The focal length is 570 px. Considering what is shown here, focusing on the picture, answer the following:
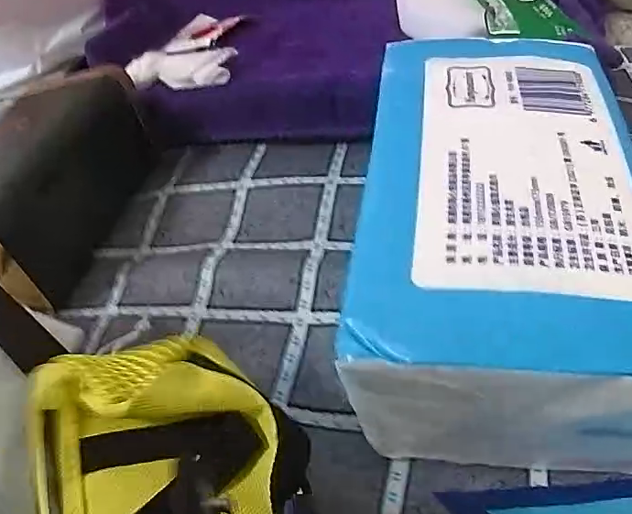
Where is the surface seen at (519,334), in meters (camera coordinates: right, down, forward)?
(0.045, 0.016, 0.119)

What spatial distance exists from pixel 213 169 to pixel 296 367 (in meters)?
0.132

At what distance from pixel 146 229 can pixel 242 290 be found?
0.238 ft

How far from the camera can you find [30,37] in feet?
1.385

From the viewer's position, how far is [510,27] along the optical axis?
0.251 metres

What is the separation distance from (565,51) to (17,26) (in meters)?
0.421

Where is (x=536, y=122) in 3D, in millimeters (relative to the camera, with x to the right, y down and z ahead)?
(70, -45, 168)

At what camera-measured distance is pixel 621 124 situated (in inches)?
6.44

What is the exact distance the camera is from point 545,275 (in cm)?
12.8

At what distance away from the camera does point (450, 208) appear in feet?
0.488

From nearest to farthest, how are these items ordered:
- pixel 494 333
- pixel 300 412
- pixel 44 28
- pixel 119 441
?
pixel 494 333, pixel 119 441, pixel 300 412, pixel 44 28

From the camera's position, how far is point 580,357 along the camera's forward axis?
113 millimetres

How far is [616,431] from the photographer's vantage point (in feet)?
0.406

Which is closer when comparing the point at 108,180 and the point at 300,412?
the point at 300,412

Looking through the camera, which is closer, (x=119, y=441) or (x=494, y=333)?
(x=494, y=333)

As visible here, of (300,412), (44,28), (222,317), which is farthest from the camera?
(44,28)

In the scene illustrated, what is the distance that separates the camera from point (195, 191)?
0.904 ft

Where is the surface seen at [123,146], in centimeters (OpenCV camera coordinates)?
(-9.6, -5.9, 27.3)

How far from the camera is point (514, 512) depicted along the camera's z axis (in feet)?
0.456

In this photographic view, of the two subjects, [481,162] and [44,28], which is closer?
[481,162]

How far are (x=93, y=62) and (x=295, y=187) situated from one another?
21.3cm

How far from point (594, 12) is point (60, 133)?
31.0 cm

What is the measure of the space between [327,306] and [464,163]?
0.252ft
